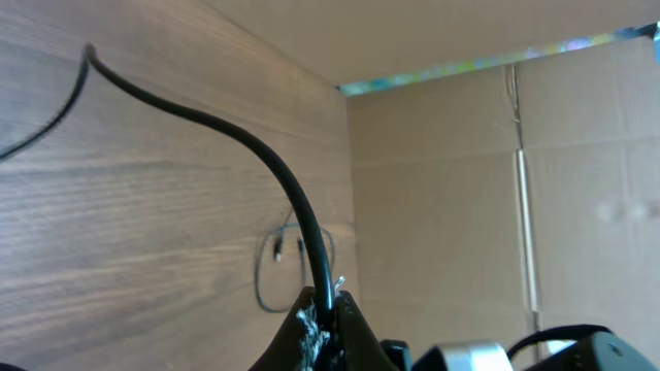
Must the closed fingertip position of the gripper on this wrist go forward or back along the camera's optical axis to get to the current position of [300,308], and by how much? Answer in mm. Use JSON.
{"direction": "back", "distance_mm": 18}

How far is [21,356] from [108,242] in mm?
117

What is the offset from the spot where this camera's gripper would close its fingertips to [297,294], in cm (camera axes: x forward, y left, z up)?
(58.8, 6.7, -18.7)

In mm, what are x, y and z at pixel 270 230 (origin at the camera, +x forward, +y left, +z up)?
(625, 112, -82)

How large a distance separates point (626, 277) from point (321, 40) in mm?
822

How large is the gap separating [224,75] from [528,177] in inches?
28.28

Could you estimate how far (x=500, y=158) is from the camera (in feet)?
2.727

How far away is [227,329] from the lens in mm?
508

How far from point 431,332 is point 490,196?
38.6cm

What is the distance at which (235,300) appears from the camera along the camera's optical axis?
0.531m

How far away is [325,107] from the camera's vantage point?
0.876 m

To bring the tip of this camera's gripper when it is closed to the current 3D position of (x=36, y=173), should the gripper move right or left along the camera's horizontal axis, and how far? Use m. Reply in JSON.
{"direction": "left", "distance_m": 0.279}

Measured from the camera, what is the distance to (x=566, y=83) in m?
0.780

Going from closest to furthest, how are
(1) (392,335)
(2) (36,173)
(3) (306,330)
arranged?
(3) (306,330), (2) (36,173), (1) (392,335)

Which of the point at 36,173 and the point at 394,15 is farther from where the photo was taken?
the point at 394,15

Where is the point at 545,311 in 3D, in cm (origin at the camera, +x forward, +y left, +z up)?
(77.4, -50.0, -29.3)

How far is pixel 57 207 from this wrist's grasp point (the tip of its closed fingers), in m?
0.355

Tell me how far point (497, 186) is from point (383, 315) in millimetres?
464

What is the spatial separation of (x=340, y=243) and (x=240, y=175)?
1.328ft

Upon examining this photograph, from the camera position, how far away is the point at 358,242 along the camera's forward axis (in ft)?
3.202

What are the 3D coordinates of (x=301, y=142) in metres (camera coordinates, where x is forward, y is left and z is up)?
(0.753, 0.066, 0.098)

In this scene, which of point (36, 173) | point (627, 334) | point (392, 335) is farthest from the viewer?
point (392, 335)

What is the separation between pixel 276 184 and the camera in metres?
0.654

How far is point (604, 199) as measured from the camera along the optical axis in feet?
2.422

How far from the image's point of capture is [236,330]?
20.69 inches

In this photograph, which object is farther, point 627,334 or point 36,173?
point 627,334

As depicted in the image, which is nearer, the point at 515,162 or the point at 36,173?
the point at 36,173
